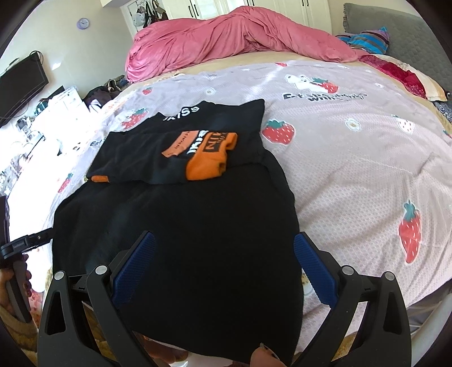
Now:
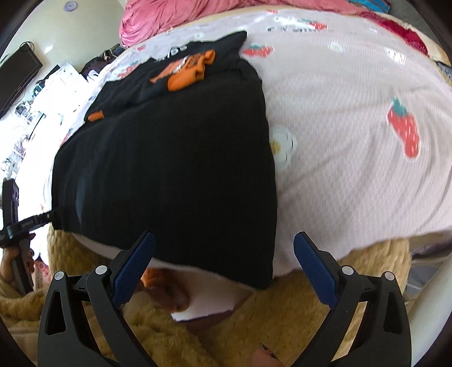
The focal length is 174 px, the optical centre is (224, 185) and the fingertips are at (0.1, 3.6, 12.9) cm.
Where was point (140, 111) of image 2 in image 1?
[156, 201]
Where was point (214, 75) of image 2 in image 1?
[236, 168]
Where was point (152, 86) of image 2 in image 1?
[167, 166]
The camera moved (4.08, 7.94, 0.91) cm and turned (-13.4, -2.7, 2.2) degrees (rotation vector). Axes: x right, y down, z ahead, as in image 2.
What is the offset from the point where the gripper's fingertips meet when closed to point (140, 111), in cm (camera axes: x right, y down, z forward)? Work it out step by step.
In image 1: (156, 201)
Lens distortion: too large to triangulate
Depth ≈ 21.0 cm
Right of the camera ≈ -12.0 cm
Down from the camera ≈ -10.6 cm
Offset = (right, down, depth) - fingertips = (-12.0, -10.6, 21.0) - (0.1, 3.6, 12.9) = (-12.1, -14.2, 8.1) cm
Is that point where the fingertips would close? no
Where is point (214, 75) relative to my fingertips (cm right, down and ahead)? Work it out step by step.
In image 1: (236, 168)
Lens distortion: too large to triangulate
Depth ≈ 20.5 cm
Right of the camera ≈ -1.4 cm
Down from the camera ≈ -15.3 cm
Offset = (right, down, depth) - fingertips = (-1.4, -15.3, 20.5) - (0.1, 3.6, 12.9) = (-1.5, -18.9, 7.6) cm
Is that point where the fingertips would close? no
